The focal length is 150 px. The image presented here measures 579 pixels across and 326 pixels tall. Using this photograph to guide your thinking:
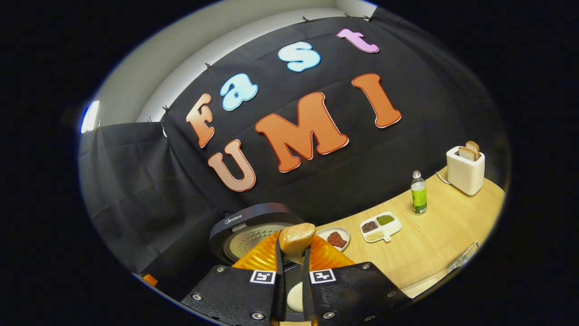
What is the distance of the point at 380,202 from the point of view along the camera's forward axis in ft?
2.081

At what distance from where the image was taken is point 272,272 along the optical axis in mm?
62

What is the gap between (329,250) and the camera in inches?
3.65

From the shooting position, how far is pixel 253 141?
721mm

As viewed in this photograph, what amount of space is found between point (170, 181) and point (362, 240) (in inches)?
45.21

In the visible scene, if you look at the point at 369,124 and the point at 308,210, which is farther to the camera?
the point at 308,210

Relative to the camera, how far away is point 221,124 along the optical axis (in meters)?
0.752

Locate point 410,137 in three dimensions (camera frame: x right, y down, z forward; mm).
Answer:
(603, -151, 522)

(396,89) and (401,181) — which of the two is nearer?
(396,89)

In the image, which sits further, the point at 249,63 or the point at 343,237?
the point at 249,63

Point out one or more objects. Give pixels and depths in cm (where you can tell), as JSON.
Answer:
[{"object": "green-labelled bottle", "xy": [418, 194]}, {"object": "divided dish", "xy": [381, 226], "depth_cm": 45.3}, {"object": "white toaster", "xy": [465, 171]}, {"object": "round plate", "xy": [334, 237], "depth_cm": 54.1}]

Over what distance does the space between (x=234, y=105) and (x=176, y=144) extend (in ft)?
2.108

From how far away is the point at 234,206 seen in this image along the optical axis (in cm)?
93.6

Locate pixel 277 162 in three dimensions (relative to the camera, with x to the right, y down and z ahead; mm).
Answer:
(-57, -3, 718)

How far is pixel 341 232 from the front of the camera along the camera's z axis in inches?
21.82

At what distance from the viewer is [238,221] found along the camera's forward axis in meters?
0.205

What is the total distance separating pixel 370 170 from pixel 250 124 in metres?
0.649

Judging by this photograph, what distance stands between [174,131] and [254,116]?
0.756 m
